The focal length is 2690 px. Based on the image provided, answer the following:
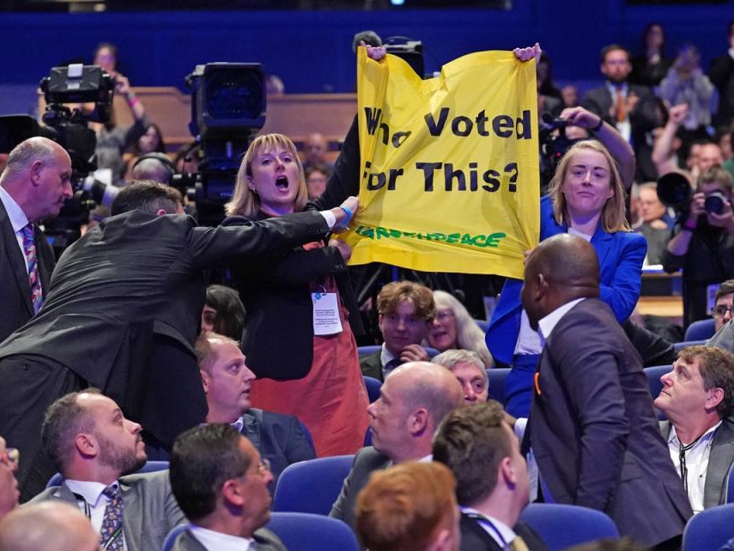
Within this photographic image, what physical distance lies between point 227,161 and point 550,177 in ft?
7.59

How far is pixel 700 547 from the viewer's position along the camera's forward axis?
22.5ft

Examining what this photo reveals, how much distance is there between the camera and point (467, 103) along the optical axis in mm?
10289

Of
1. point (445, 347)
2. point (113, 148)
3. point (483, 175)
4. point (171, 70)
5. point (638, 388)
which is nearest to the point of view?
point (638, 388)

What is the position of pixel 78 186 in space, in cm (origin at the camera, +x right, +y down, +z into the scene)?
(-129, -40, 1203)

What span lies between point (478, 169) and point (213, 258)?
68.3 inches

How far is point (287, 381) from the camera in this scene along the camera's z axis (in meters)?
9.55

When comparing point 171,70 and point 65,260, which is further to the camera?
point 171,70

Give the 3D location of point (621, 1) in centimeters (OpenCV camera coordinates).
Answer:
(236, -254, 2498)

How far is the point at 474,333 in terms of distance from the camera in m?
12.4

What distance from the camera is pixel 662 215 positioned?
1841cm

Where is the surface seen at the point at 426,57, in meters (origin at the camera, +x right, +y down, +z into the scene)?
(0.53, -1.96, 24.23)

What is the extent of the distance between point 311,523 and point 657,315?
9.10 metres

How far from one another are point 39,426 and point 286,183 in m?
1.51

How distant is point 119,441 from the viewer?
24.6ft

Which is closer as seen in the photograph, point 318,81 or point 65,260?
point 65,260

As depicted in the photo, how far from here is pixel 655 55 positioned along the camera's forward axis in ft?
74.8

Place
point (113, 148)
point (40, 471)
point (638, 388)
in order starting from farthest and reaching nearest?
point (113, 148)
point (40, 471)
point (638, 388)

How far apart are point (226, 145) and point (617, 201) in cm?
224

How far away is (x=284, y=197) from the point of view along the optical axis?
9.49 metres

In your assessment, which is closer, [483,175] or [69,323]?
[69,323]

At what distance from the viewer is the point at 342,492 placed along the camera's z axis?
7621 mm

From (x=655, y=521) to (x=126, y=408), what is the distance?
234 cm
